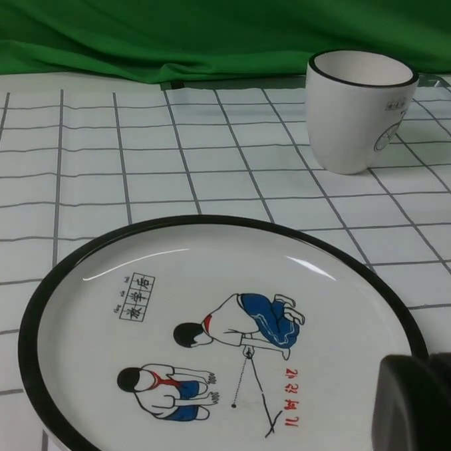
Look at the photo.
Would turning the camera right swing it toward or away from the cup?
(A) toward
(B) away from
(A)
In which direction, left or right, would the cup travel across the frame if it were brought toward the middle?
(A) right
(B) left
(B)
